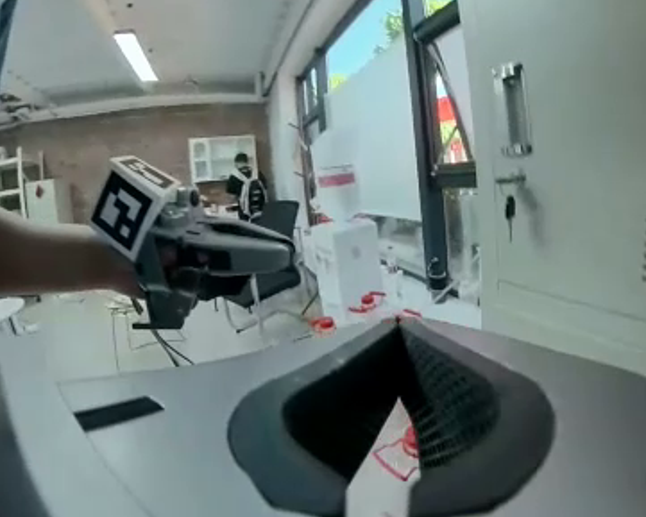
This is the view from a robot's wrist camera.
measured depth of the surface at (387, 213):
2.069 meters.
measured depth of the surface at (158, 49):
2.756 meters.
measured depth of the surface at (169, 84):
3.847 meters.
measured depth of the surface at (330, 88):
2.760 meters.
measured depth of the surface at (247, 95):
4.250 meters.
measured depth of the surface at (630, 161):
0.130 meters.
